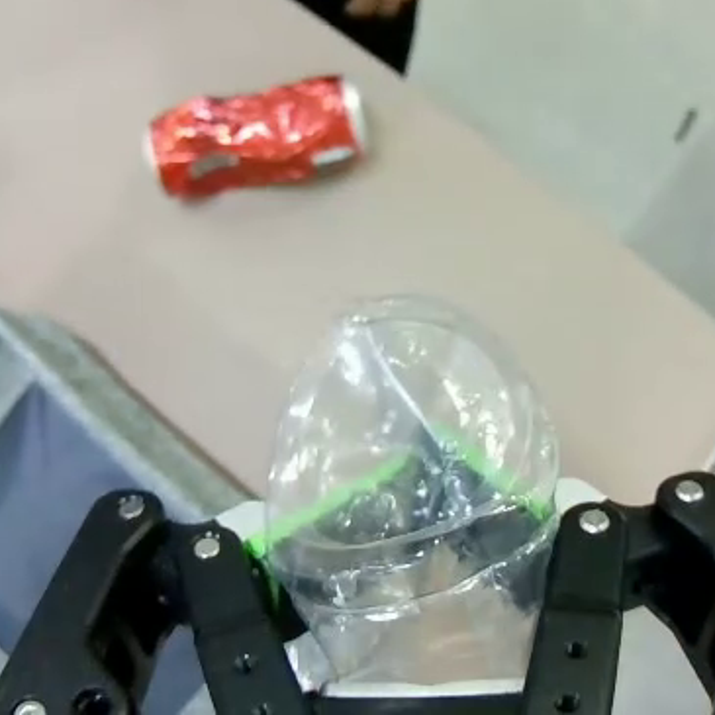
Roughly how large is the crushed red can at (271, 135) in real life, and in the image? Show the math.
Actual span ~ 12.5 cm
Edges: (152, 157), (364, 119)
Apparent span = sqrt((364 - 152)**2 + (157 - 119)**2) = 215 px
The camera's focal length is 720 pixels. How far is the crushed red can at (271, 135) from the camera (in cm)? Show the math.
Depth = focal length * actual span / apparent span = 720 * 12.5 / 215 = 41.9 cm
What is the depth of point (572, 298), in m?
0.415
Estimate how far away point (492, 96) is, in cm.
144.5
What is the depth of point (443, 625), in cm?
9.6
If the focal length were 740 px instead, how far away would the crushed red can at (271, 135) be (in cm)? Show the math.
Depth = focal length * actual span / apparent span = 740 * 12.5 / 215 = 43.0 cm
